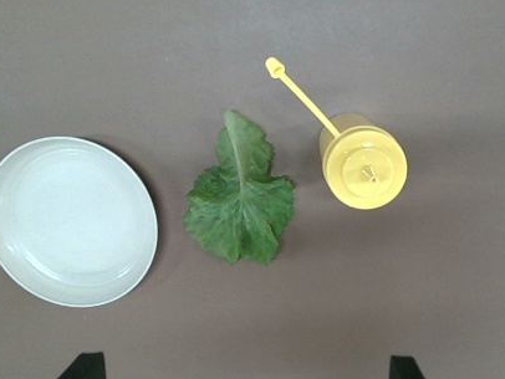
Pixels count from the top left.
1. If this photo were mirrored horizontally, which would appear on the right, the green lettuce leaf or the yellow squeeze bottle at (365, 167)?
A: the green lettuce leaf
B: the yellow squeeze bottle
A
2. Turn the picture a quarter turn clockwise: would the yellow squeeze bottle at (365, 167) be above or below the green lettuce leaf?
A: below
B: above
A
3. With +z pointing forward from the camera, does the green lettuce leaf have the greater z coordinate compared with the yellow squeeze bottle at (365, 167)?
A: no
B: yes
B
